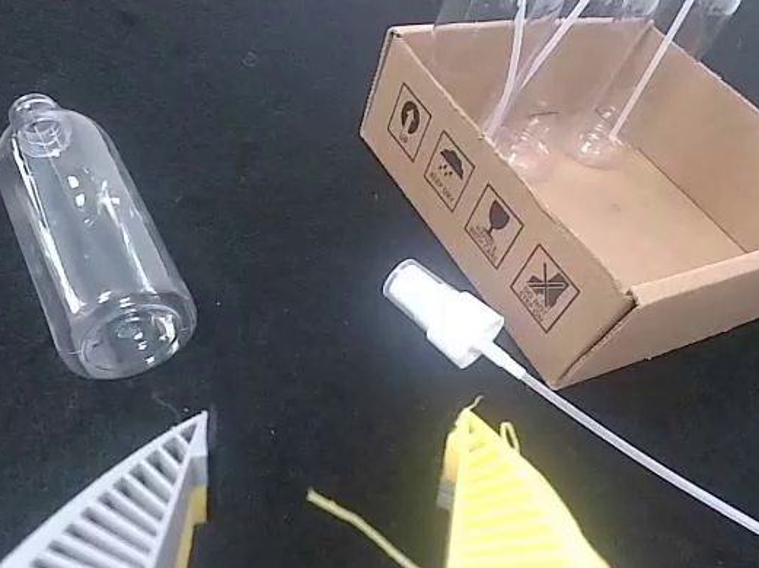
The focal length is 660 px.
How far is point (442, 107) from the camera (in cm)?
25.8
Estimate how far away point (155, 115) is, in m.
0.303
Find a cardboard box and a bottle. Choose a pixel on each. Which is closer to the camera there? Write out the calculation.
Cardboard box: pixel (624, 251), depth ≈ 29.7 cm
Bottle: pixel (117, 302), depth ≈ 19.1 cm
Comparison: 19.1 < 29.7
Closer to the camera: bottle
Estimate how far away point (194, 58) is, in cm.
33.5
